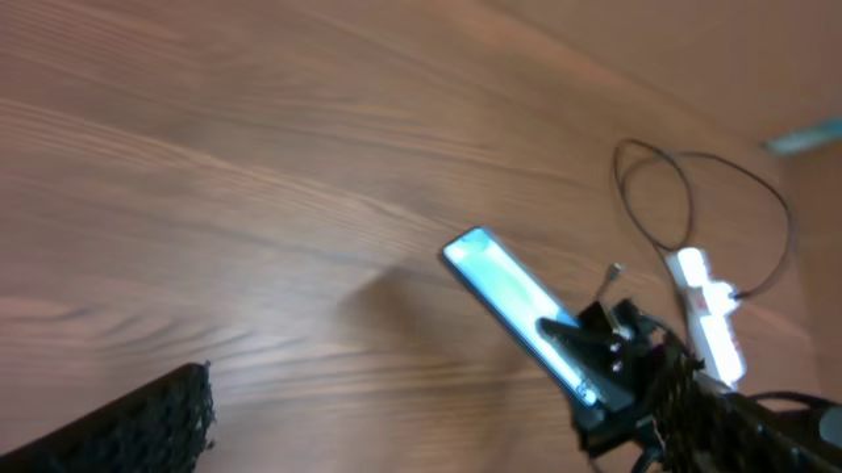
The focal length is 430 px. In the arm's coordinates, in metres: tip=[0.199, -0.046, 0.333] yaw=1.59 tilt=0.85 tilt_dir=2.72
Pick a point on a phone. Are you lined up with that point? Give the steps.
Phone: pixel (478, 258)
Going straight down, the gripper lands at: (253, 368)
Error right in the picture ~ 0.140 m
Error up in the picture ~ 0.086 m
Picture right, in the arm's axes = (cos(yaw), sin(yaw)) = (cos(1.59), sin(1.59)) = (-0.019, 1.000)
Picture up, in the arm's axes = (-sin(yaw), cos(yaw)) = (-1.000, -0.019)
Move = error right * picture right + error up * picture up = 0.140 * (-0.019, 1.000) + 0.086 * (-1.000, -0.019) = (-0.089, 0.138) m
New position = tip + move = (0.199, -0.046) + (-0.089, 0.138) = (0.110, 0.092) m
Distance to move = sqrt((-0.089)**2 + 0.138**2) = 0.164 m
Lined up (within 0.02 m)? 0.164 >= 0.02, so no
